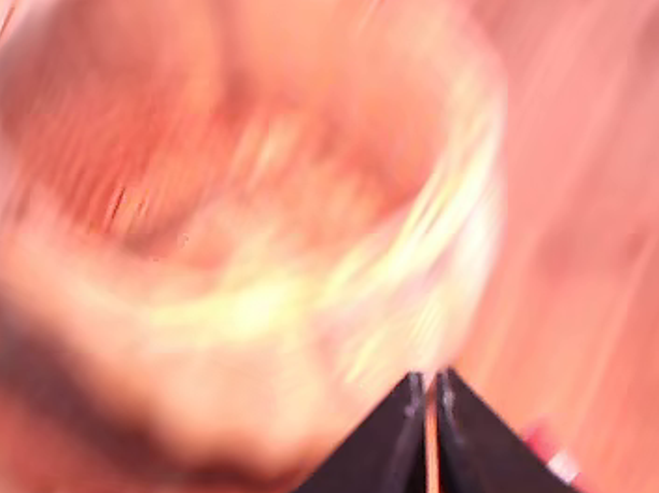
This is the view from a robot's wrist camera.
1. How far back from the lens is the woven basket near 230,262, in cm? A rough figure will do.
38 centimetres
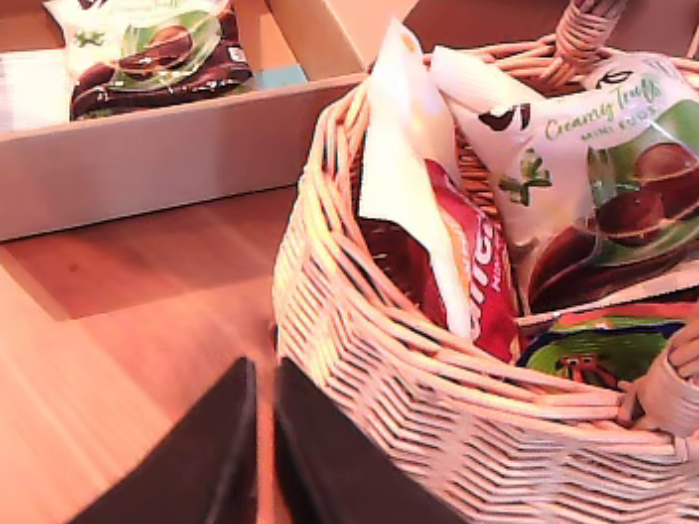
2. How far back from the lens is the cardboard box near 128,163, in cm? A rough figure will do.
41 centimetres
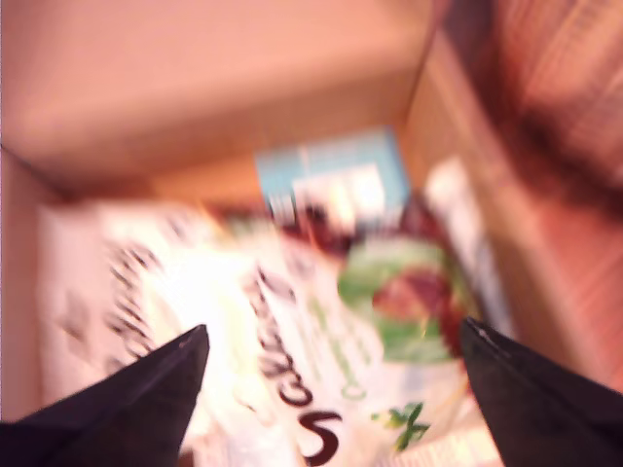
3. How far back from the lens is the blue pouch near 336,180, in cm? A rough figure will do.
24 centimetres
